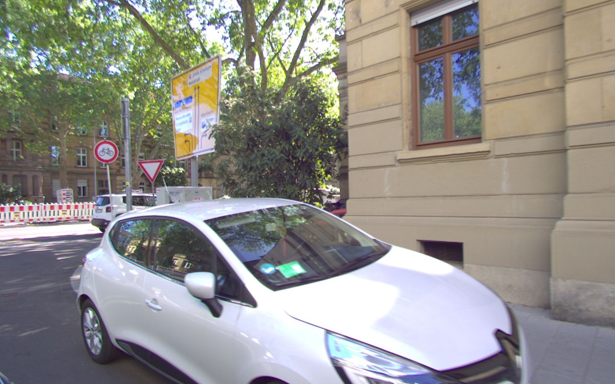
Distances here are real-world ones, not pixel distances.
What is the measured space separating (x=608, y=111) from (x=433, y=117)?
2.16 metres

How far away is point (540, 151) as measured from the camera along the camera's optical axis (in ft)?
14.3

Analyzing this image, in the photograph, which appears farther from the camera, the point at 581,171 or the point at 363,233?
the point at 581,171

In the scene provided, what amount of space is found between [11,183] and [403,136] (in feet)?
142

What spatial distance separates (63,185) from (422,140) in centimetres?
3808

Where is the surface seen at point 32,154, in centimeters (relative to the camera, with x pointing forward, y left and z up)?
(3895, 2897, 382)

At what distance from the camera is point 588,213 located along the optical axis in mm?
3812

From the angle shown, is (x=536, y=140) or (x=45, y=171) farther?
(x=45, y=171)

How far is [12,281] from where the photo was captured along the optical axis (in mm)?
7009

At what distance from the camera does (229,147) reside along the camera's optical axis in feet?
24.7

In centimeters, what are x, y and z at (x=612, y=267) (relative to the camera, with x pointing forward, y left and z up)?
(359, -289, -69)

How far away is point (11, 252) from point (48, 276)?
181 inches

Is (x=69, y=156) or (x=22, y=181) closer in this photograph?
(x=22, y=181)

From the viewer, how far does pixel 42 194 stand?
39455 mm

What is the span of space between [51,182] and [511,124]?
47.9m

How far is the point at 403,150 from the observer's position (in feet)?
18.1

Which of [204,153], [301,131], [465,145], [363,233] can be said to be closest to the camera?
[363,233]

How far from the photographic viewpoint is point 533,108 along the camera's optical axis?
14.6 feet

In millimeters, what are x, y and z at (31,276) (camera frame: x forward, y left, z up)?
(7474, 5612, -1678)

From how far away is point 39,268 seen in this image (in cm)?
835

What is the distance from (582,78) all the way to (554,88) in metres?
0.44

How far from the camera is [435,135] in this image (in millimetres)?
5501

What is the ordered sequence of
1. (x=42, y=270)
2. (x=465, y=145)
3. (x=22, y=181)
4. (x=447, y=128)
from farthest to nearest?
(x=22, y=181) → (x=42, y=270) → (x=447, y=128) → (x=465, y=145)
